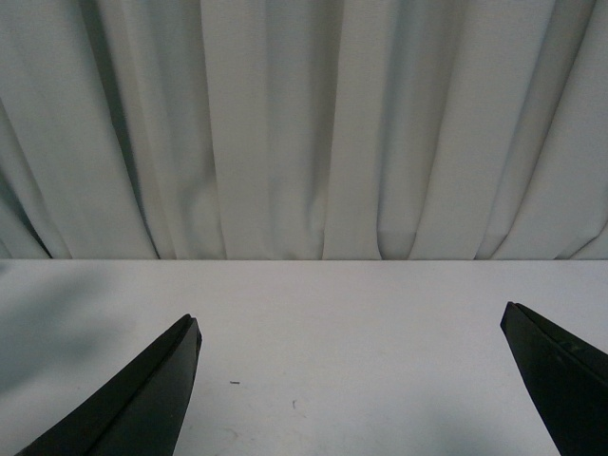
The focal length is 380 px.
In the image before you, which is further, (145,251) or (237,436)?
(145,251)

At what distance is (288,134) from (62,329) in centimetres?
35.8

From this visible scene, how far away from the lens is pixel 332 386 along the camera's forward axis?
1.245 ft

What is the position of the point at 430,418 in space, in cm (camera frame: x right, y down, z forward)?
(11.7, 17.2, 34.8)

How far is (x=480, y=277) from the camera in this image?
52.9 cm

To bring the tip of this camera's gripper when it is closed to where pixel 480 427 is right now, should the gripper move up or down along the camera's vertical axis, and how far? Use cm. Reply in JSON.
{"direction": "down", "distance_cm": 15.5}

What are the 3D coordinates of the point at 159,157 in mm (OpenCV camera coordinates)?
(-174, -90, 452)

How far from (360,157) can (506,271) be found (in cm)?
28.5

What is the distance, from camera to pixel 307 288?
514 millimetres

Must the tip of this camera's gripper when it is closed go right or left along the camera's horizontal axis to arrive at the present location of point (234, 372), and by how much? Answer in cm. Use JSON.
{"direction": "left", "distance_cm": 8.1}

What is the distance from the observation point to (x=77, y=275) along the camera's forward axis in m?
0.541

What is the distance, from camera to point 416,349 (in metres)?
0.422

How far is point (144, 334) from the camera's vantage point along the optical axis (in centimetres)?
44.4

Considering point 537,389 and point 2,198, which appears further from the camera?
point 2,198

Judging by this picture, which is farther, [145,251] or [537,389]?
[145,251]

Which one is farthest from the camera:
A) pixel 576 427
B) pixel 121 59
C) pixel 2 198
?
pixel 2 198

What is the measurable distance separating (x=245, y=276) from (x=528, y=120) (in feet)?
1.333

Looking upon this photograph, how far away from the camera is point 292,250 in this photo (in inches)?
21.90

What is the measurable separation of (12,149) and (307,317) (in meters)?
0.426

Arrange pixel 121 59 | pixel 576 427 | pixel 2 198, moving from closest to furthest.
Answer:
pixel 576 427
pixel 121 59
pixel 2 198

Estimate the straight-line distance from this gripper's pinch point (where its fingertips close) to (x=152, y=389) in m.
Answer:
0.046

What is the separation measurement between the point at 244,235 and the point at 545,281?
1.390 ft

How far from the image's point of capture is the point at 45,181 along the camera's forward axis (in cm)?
48.2

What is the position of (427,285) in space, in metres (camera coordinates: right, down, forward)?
(0.169, 0.072, 0.516)

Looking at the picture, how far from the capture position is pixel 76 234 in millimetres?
541

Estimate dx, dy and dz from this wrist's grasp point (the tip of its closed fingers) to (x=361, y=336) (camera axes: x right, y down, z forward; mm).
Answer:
(58, 98, 337)

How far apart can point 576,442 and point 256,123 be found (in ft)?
1.313
